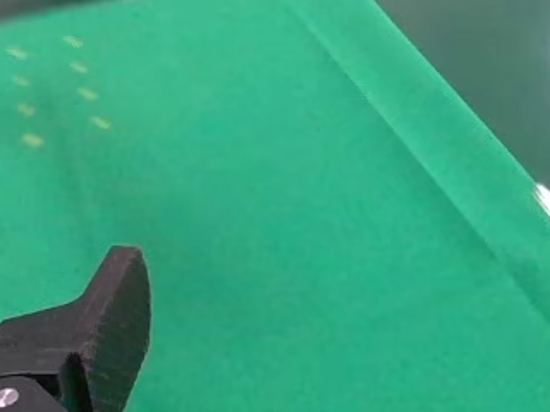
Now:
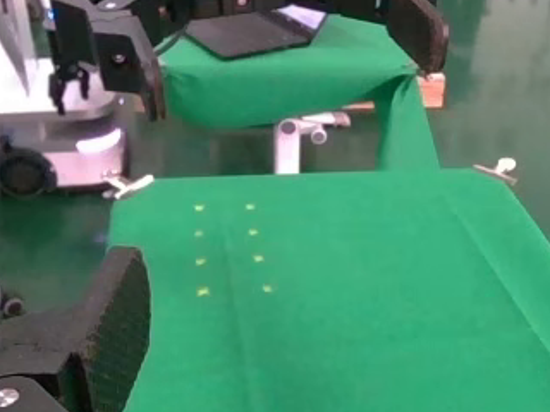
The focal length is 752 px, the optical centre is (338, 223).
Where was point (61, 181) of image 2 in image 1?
out of view
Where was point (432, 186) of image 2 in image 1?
out of view
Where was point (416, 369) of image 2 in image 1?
[262, 176]
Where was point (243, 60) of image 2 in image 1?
out of view
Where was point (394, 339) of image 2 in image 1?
[237, 150]
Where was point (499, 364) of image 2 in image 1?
[345, 155]
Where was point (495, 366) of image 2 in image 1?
[342, 157]
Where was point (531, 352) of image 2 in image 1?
[377, 136]
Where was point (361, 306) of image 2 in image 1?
[201, 123]
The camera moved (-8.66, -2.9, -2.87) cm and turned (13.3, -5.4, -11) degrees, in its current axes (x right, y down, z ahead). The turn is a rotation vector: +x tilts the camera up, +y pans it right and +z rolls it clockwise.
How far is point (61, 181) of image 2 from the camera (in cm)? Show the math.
In image 1: out of view, so can't triangulate
Estimated depth ~ 182.9 cm
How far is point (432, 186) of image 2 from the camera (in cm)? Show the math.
In image 1: out of view, so can't triangulate
Estimated depth ~ 100.5 cm
